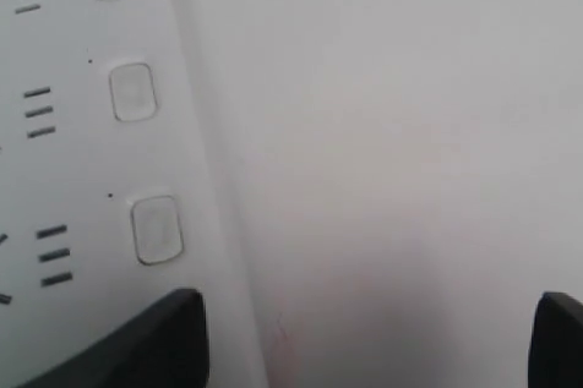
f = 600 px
how do i move the hand so it points straight at the strip @ [1, 239], left/right and up/down
Answer in cm. Left by 9.0 cm, up by 1.0 cm.
How far is the strip @ [1, 239] beyond where the jaws currently end, along the gripper axis? Answer in cm. About 3.8 cm.
